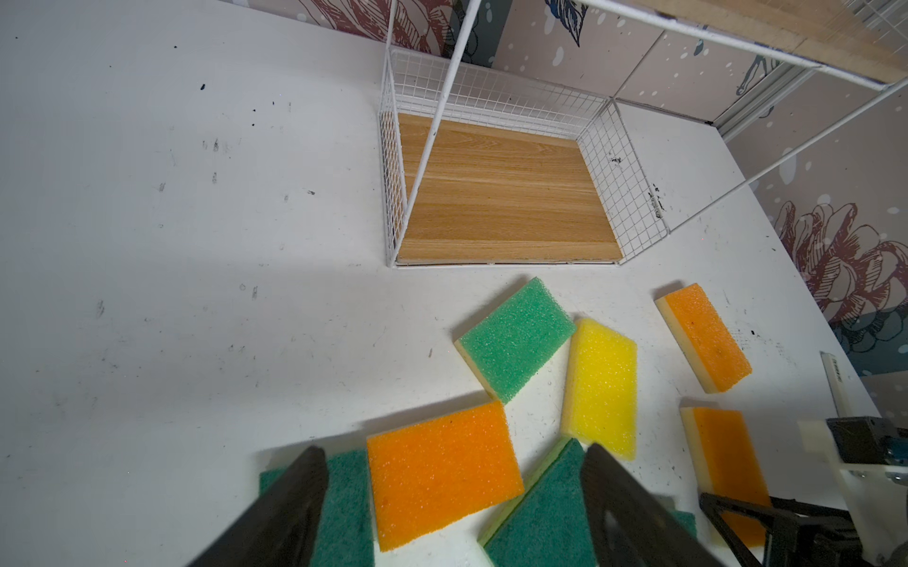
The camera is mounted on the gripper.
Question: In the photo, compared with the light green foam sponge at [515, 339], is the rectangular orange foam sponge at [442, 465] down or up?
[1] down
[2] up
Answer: 1

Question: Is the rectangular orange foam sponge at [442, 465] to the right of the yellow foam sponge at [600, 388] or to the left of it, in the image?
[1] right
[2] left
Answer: 2

